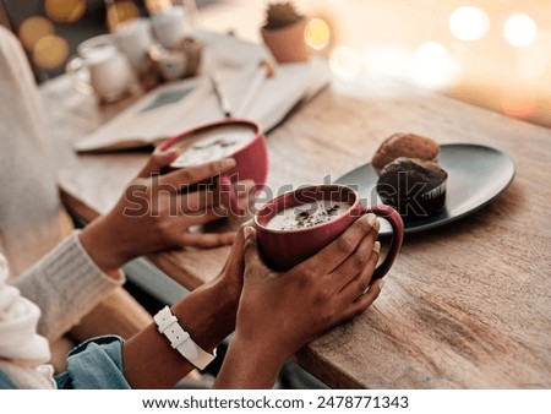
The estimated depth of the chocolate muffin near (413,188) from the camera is 1.008 m.
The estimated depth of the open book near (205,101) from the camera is 1.465 m.
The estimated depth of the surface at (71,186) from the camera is 1.362 m.
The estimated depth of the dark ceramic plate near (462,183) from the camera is 1.071 m.
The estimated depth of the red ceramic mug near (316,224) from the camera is 0.919 m.
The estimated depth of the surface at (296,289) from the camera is 0.908 m.
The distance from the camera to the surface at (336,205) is 0.951 m.
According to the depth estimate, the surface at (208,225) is 1.168 m from the camera.
